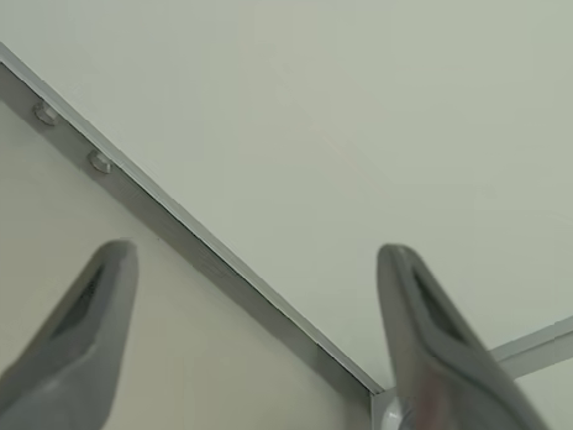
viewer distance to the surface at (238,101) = 75.9 cm.
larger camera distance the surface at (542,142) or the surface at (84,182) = The surface at (84,182).
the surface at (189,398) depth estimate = 78.2 cm.
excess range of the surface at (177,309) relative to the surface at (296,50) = 15.1 cm.
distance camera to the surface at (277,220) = 84.9 cm.
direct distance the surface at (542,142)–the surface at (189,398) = 54.8 cm.
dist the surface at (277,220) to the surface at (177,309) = 19.8 cm.
